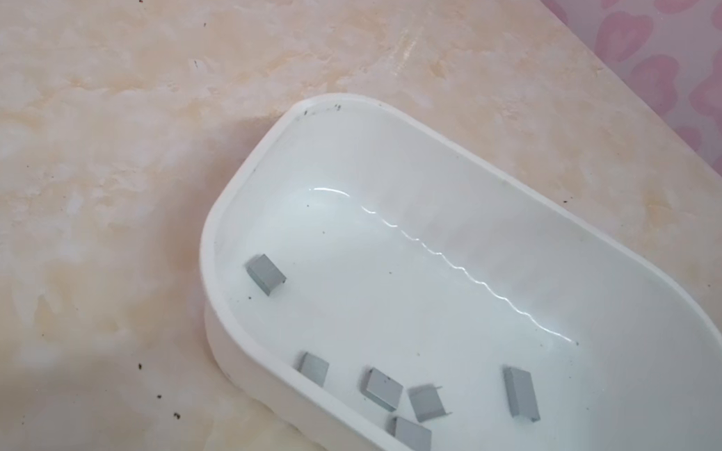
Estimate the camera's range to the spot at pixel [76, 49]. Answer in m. 0.284 m
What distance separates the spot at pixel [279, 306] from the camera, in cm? 24.4 cm
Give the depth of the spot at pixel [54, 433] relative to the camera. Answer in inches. 6.7 in
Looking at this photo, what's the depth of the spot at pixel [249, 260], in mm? 251 mm
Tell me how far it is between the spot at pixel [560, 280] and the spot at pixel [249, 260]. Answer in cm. 17.6 cm
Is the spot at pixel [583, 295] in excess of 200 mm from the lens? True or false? true
